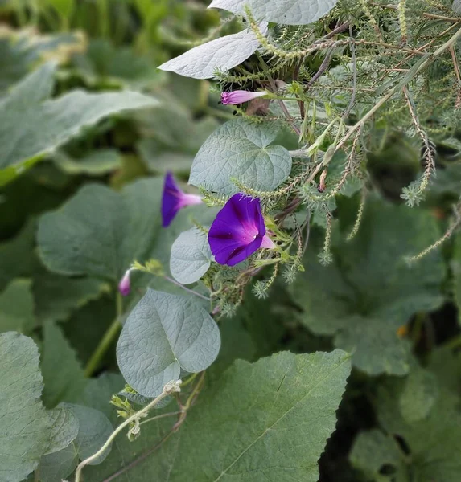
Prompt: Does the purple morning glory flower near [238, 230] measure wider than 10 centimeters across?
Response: no

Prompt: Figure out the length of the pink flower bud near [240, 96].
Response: I'd put the pink flower bud near [240, 96] at 3.8 centimeters.

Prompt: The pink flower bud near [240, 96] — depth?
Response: Its depth is about 66.7 centimeters.

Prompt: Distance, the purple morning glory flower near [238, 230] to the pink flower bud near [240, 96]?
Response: My estimate is 11.0 centimeters.

